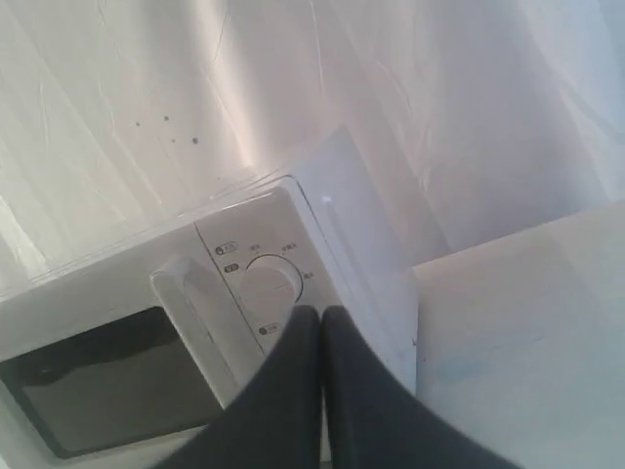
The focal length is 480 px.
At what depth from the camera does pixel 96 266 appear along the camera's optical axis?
40.7 centimetres

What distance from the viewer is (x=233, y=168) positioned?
2.550ft

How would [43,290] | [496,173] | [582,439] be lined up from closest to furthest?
[582,439] < [43,290] < [496,173]

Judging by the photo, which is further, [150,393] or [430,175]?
[430,175]

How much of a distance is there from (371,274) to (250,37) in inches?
16.91

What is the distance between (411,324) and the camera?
54.3 cm

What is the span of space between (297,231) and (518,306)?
315 millimetres

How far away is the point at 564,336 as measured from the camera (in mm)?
454

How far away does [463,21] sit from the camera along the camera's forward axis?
66.8 centimetres

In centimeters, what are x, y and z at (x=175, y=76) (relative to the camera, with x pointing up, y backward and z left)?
(21.1, -74.5, 20.9)

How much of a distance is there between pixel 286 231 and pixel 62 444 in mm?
388

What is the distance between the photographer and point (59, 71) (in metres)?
0.77

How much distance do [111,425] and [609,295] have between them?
51.9 cm

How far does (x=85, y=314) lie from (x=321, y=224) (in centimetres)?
23.4

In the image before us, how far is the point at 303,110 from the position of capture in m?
0.73

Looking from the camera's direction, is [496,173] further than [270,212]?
Yes

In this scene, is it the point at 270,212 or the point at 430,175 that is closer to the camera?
the point at 270,212

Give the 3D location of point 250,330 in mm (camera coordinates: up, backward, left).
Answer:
(-95, -390, 49)

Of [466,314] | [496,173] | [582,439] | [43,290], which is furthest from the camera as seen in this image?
[496,173]

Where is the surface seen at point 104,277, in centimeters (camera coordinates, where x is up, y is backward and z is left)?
(-5.3, -41.0, 17.4)

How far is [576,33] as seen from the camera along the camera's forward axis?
0.65 m

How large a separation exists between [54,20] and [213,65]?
0.26m

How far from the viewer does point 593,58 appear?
0.66m
